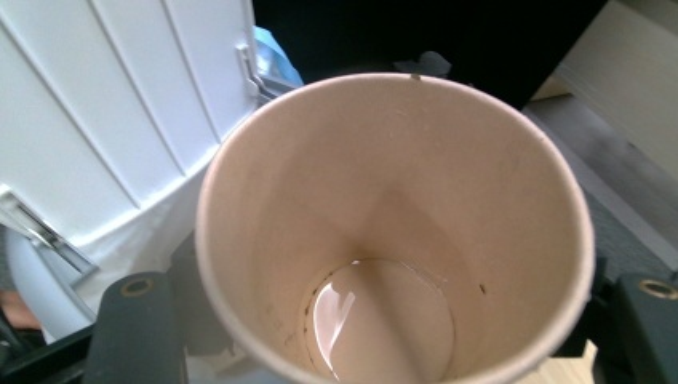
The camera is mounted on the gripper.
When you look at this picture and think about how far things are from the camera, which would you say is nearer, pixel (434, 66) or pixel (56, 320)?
pixel (56, 320)

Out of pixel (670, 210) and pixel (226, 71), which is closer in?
pixel (226, 71)

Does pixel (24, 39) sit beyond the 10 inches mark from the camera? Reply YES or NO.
NO

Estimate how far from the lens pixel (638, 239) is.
around 53.1 inches

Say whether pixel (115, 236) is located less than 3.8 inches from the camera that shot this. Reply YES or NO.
NO

